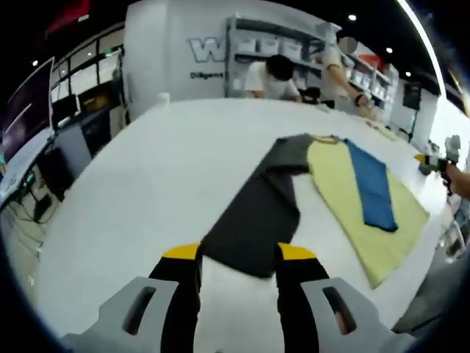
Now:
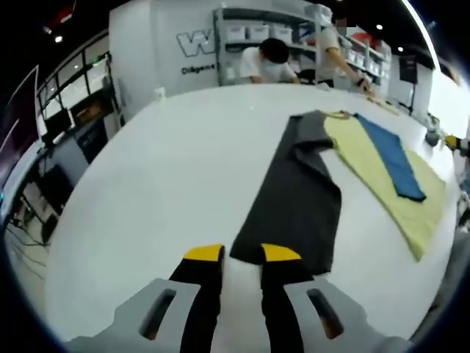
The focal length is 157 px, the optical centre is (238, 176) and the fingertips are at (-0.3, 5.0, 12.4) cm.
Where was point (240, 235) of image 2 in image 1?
[205, 242]
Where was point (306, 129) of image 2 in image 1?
[286, 153]
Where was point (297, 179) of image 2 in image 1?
[264, 199]
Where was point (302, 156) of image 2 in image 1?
[274, 178]
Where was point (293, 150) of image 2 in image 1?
[267, 172]
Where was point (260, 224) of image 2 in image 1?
[223, 234]
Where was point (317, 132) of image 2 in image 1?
[296, 157]
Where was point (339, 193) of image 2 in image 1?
[298, 217]
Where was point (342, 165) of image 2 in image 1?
[312, 190]
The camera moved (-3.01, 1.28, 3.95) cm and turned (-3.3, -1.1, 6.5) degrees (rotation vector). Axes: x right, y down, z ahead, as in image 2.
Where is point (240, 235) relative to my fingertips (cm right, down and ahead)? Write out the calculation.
Match in image 1: (205, 242)
Lens distortion: too large to triangulate
Depth ≈ 13.7 cm
Right of the camera ≈ 0.2 cm
Down from the camera ≈ 5.4 cm
Offset = (right, down, depth) − fingertips = (0.2, 5.4, 13.7) − (-0.3, 5.0, 12.4) = (0.5, 0.4, 1.3) cm
Between the fingers? maybe
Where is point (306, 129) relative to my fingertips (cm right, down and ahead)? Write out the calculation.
Match in image 1: (286, 153)
Lens distortion: too large to triangulate
Depth ≈ 27.6 cm
Right of the camera ≈ 13.3 cm
Down from the camera ≈ -9.2 cm
Offset = (right, down, depth) − fingertips = (13.3, -9.2, 27.6) − (-0.3, 5.0, 12.4) = (13.6, -14.2, 15.2) cm
Between the fingers? no
